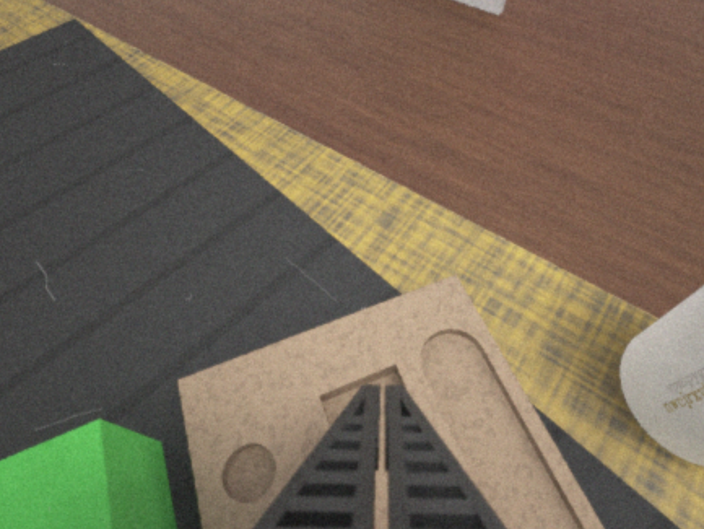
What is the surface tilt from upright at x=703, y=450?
About 0 degrees.
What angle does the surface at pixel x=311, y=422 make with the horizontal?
About 0 degrees.
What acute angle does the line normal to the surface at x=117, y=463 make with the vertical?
About 90 degrees.
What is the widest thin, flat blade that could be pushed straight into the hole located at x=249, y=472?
About 2 centimetres.
